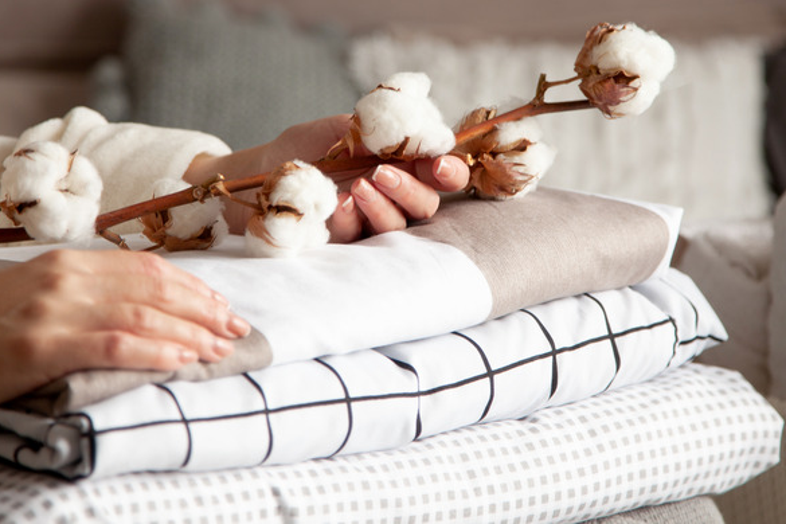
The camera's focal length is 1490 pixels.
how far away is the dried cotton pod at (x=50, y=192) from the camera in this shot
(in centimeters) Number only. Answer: 86.1
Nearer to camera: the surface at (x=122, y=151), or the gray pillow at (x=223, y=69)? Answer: surface at (x=122, y=151)
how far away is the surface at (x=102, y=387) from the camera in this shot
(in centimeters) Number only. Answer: 77.8
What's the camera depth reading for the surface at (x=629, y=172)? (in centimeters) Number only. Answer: 202.4
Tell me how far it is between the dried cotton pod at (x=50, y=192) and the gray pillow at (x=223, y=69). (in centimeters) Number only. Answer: 110.5
